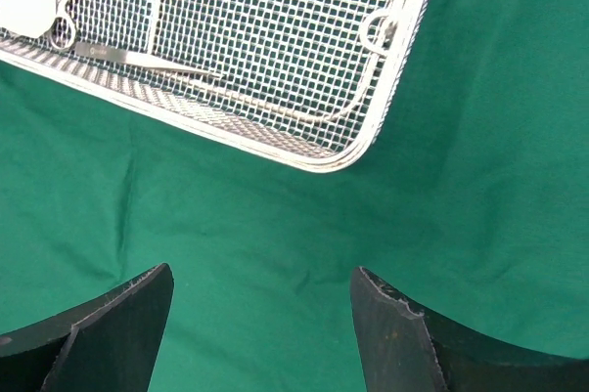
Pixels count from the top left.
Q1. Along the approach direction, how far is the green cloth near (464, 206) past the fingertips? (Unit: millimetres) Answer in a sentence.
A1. Moving straight along its axis, the tool tip reaches the level of the green cloth near (464, 206) after 71 mm.

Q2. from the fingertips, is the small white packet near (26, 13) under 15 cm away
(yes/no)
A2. No.

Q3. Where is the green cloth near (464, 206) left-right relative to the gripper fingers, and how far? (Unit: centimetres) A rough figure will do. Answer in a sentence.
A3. The side-to-side move that centers the gripper on the green cloth near (464, 206) is 12 cm right.

